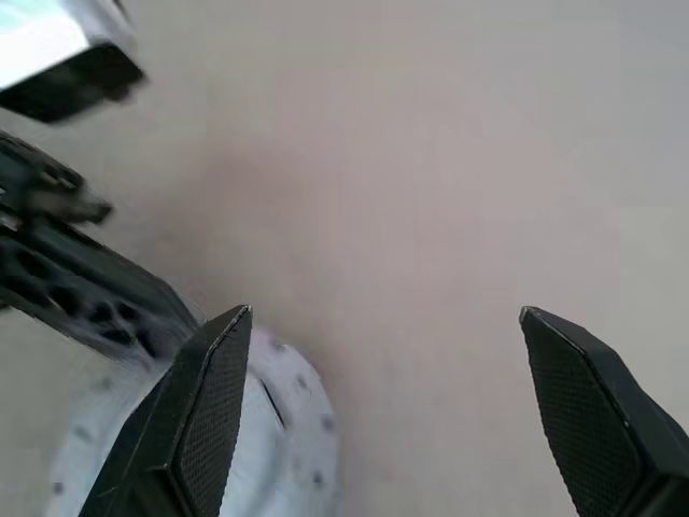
Estimate depth: point x=126, y=433. -> The depth is 66 millimeters.
Estimate the distance between the camera and the housing @ x=296, y=442. -> 169 millimeters from the camera.
the depth at point x=187, y=364? -> About 76 millimeters from the camera.
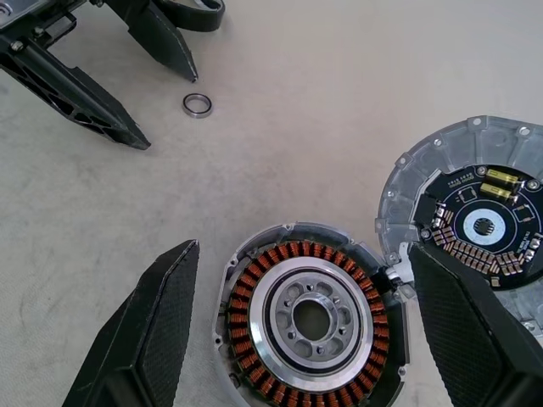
Estimate depth: the lid @ x=476, y=220. -> The depth is 130 millimeters.
Estimate the distance between the camera and the motor housing @ x=310, y=318. -> 141 millimeters from the camera.
the depth at point x=221, y=75? -> About 240 millimeters from the camera.
